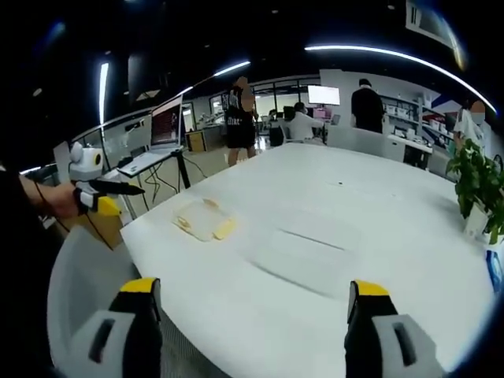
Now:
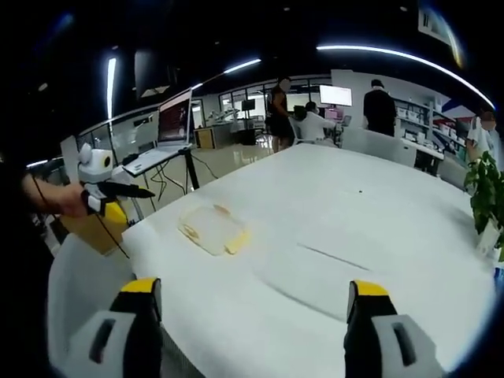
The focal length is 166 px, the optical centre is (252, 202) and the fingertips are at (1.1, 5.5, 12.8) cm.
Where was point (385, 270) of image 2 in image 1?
[368, 253]
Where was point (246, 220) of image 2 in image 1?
[234, 212]
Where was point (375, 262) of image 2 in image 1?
[359, 248]
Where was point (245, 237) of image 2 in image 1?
[233, 225]
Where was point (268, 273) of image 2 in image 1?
[256, 256]
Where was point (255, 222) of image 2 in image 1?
[243, 213]
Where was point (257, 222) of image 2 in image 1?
[245, 213]
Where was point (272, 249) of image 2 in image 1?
[256, 234]
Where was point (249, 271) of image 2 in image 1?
[237, 255]
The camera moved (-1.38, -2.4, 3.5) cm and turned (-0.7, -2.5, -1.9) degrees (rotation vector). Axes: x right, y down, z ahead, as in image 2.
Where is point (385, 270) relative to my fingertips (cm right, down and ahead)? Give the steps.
Match in image 1: (368, 253)
Lens distortion: too large to triangulate
Depth by eye: about 21.2 cm
Right of the camera: about 24.2 cm
Down from the camera: about 12.4 cm
From the fingertips = (right, down, depth) - fingertips = (24.2, 12.4, 21.2) - (1.1, 5.5, 12.8) = (23.1, 6.9, 8.4) cm
Would closing now pinch that exact spot? no
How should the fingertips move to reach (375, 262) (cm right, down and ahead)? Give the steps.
Match in image 1: (359, 248)
Lens distortion: too large to triangulate
Depth by eye: about 23.3 cm
Right of the camera: about 22.8 cm
Down from the camera: about 11.2 cm
From the fingertips = (right, down, depth) - fingertips = (22.8, 11.2, 23.3) - (1.1, 5.5, 12.8) = (21.7, 5.7, 10.5) cm
Would closing now pinch that exact spot? no
